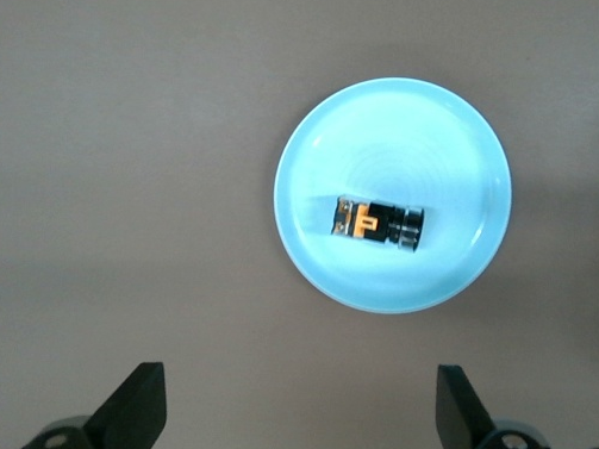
In the end effector frame, the vertical misalignment between the approach axis and the blue plate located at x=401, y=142 is 10.2 centimeters up.
Relative to the jaws, the side-to-side position of the blue plate is 6.7 centimeters right.
The fingertips would draw even with the blue plate after a forward move of 21.3 centimeters.
